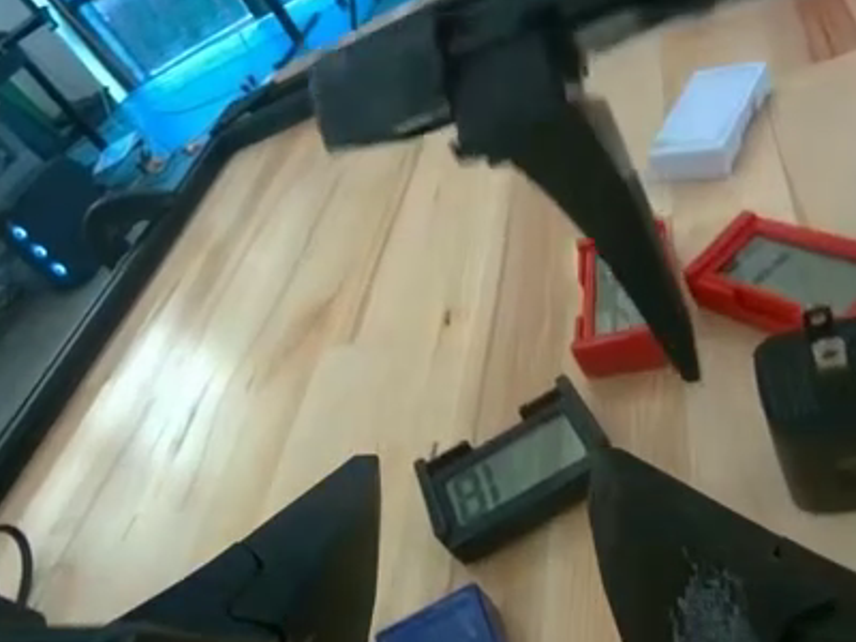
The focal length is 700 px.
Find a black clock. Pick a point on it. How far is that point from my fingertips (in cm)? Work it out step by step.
Where the fingertips would meet: at (492, 476), depth: about 11.0 cm
Black clock: at (497, 486), depth: about 22.3 cm
Forward = object depth - fingertip depth = 22.3 - 11.0 = 11.3 cm
Right of the fingertips: about 1.2 cm
Down from the fingertips: about 2.3 cm
Total distance = sqrt(forward^2 + right^2 + down^2) = sqrt(11.3^2 + 1.2^2 + 2.3^2) = 11.6 cm
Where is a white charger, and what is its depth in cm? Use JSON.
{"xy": [696, 144], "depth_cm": 28.6}
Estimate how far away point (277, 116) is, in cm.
64.3
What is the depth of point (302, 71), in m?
0.671
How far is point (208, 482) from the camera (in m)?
0.325
